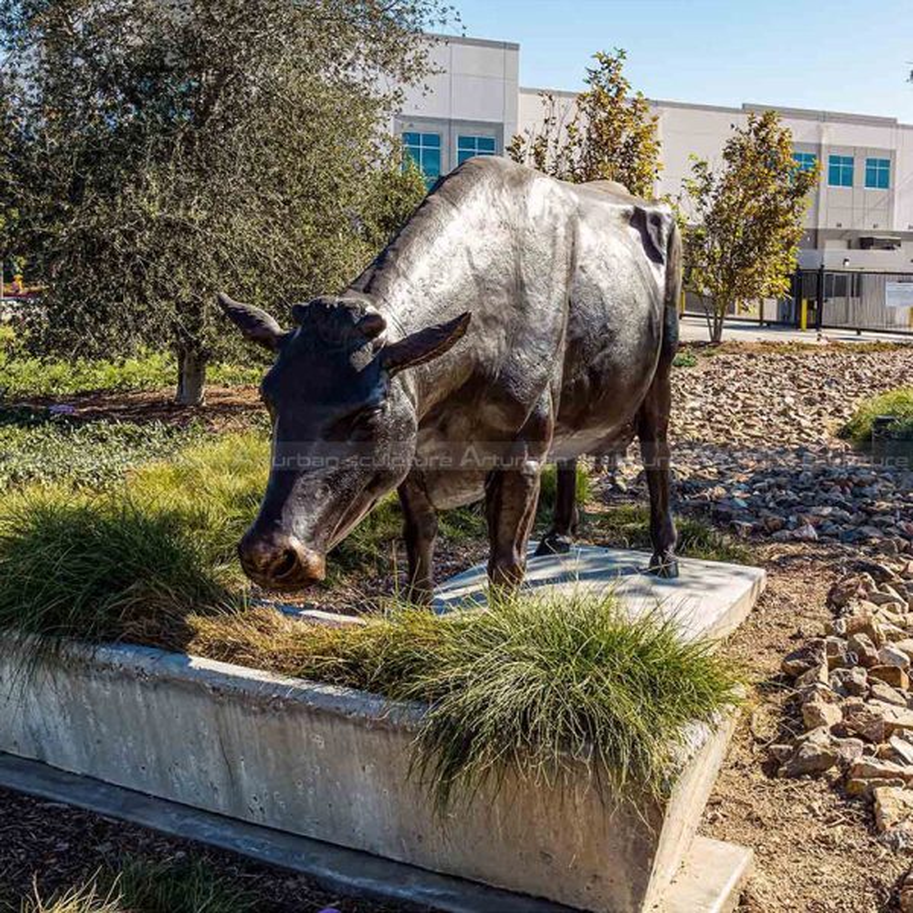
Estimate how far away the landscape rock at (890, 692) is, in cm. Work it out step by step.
Edges: (870, 687), (910, 701)
Real size ≈ 18.5 cm
Size in the image = √((910 − 870)² + (701 − 687)²) = 42 px
Focal length ≈ 1020 px
Distance = focal length × real size ÷ size in the image = 1020 × 18.5 ÷ 42 = 449.3 cm
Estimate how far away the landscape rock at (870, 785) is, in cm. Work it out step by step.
Edges: (844, 787), (906, 786)
Real size ≈ 22.4 cm
Size in the image = √((906 − 844)² + (787 − 786)²) = 62 px
Distance = focal length × real size ÷ size in the image = 1020 × 22.4 ÷ 62 = 368.5 cm
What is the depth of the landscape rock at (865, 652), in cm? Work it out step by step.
Edges: (853, 634), (874, 665)
Real size ≈ 17.8 cm
Size in the image = √((874 − 853)² + (665 − 634)²) = 37 px
Distance = focal length × real size ÷ size in the image = 1020 × 17.8 ÷ 37 = 490.7 cm
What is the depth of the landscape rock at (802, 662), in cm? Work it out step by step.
Edges: (780, 671), (825, 647)
Real size ≈ 24.2 cm
Size in the image = √((825 − 780)² + (671 − 647)²) = 51 px
Distance = focal length × real size ÷ size in the image = 1020 × 24.2 ÷ 51 = 484.0 cm
